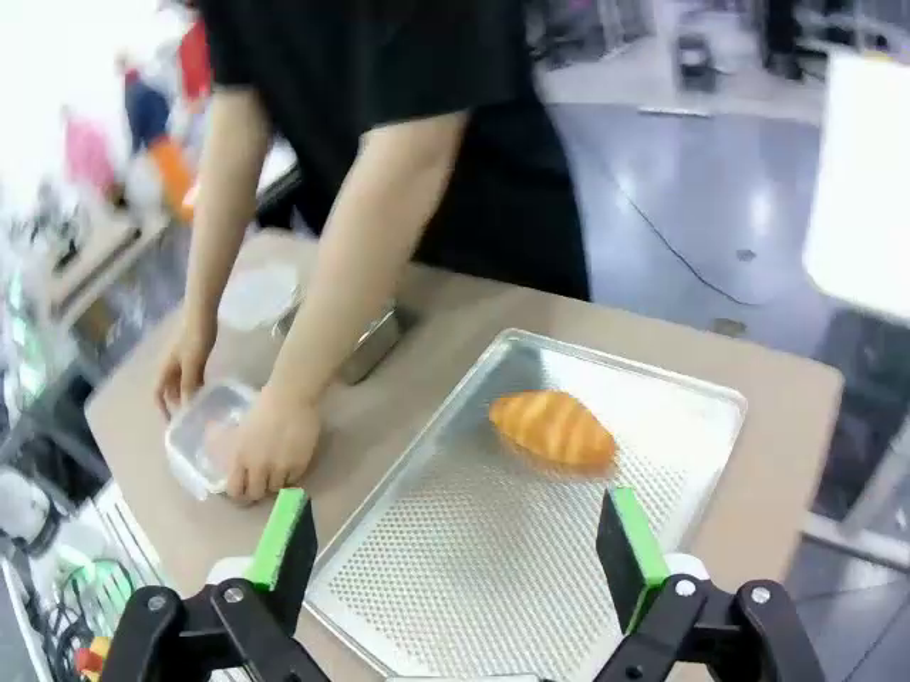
From where this photo was taken, how far away is the croissant?
[A] 36.9 in
[B] 18.8 in
Answer:
B
how wide would u say the croissant is
[A] 1.7 in
[B] 2.6 in
[C] 0.8 in
[D] 1.1 in
Answer:
B
The tray — depth?
[A] 17.7 in
[B] 28.6 in
Answer:
A
How far would I have to move to get from the croissant at (555, 426) to the tray at (471, 570) in a straight line?
[A] 3.1 in
[B] 6.2 in
[C] 12.4 in
[D] 25.1 in
Answer:
B
